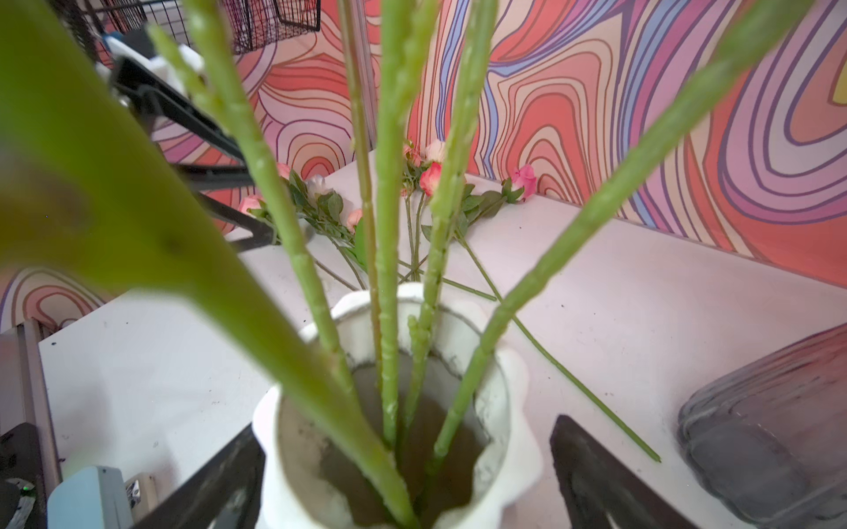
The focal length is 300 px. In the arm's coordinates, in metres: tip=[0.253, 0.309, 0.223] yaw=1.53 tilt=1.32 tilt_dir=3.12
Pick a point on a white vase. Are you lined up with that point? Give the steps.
White vase: pixel (304, 502)
Where the gripper would land if it went straight down: below the picture
Gap right in the picture ~ -0.019 m
Gap up in the picture ~ -0.022 m (measured in the arm's xy plane; from this camera angle, the point appears above the landing spot)
Picture right, in the arm's axes = (cos(yaw), sin(yaw)) = (cos(1.53), sin(1.53)) = (0.041, 0.999)
Picture up, in the arm's axes = (-sin(yaw), cos(yaw)) = (-0.999, 0.041)
Move = gap right * picture right + gap up * picture up = -0.019 * (0.041, 0.999) + (-0.022) * (-0.999, 0.041) = (0.021, -0.020) m
New position = tip + move = (0.253, 0.309) + (0.021, -0.020) = (0.274, 0.289) m
Distance to move = sqrt(0.021**2 + (-0.020)**2) = 0.029 m
Lined up (within 0.02 m)? 0.029 >= 0.02, so no
